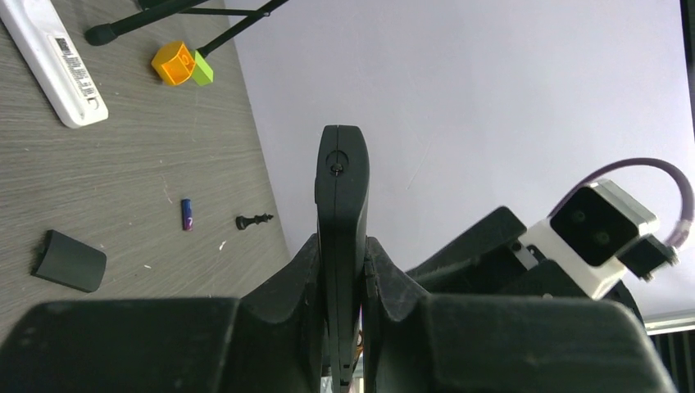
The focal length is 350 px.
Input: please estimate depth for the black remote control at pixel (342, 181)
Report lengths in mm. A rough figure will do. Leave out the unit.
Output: 90
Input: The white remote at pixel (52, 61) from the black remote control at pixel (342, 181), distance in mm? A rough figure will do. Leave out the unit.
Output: 349
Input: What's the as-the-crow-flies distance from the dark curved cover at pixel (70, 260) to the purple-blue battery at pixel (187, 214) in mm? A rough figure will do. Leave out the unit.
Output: 179
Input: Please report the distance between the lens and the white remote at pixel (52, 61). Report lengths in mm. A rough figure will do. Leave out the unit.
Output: 302
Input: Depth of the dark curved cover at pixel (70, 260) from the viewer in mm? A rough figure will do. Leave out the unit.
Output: 293
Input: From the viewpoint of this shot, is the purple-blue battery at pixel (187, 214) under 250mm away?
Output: no
